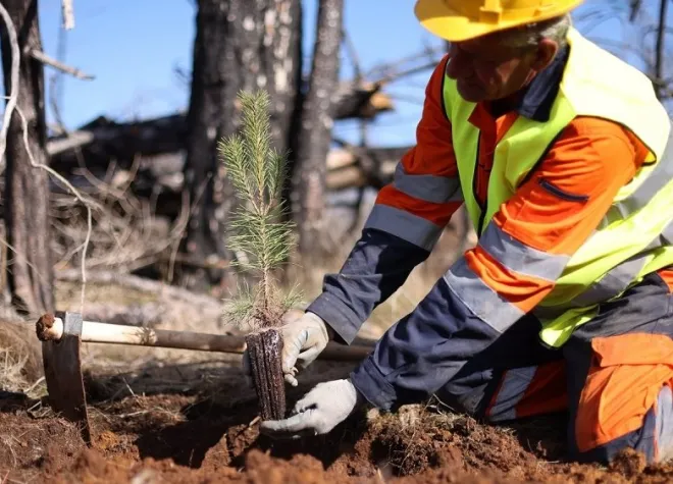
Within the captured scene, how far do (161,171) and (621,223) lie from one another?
491 centimetres

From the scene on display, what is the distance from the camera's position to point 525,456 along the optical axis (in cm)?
276

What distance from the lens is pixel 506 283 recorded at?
2.45 m

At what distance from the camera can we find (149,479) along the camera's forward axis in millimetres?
2166

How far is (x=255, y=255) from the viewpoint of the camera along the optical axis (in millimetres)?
2803

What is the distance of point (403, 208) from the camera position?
300cm

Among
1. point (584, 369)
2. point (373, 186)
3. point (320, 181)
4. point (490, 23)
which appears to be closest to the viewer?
point (490, 23)

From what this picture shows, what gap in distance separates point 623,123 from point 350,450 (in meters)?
1.47

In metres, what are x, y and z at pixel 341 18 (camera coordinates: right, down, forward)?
(0.04, -1.73, 6.40)

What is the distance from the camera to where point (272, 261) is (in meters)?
2.79

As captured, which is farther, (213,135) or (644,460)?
(213,135)

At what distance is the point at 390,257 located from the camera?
9.79 ft

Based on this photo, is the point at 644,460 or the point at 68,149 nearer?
the point at 644,460

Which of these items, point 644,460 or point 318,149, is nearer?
point 644,460

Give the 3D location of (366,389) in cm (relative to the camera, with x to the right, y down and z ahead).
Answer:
(9, 46, 260)

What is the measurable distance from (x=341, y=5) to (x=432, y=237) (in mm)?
3839

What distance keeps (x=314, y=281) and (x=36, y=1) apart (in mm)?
3161

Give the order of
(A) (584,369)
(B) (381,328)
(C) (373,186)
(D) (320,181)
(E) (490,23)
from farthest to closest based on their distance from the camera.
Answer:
1. (C) (373,186)
2. (D) (320,181)
3. (B) (381,328)
4. (A) (584,369)
5. (E) (490,23)

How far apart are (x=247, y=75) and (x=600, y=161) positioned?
3.47 metres

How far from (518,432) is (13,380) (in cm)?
203

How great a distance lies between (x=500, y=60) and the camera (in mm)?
2445

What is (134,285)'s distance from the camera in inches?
217

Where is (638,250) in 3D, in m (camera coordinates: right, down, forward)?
(0.98, 0.03, 2.68)
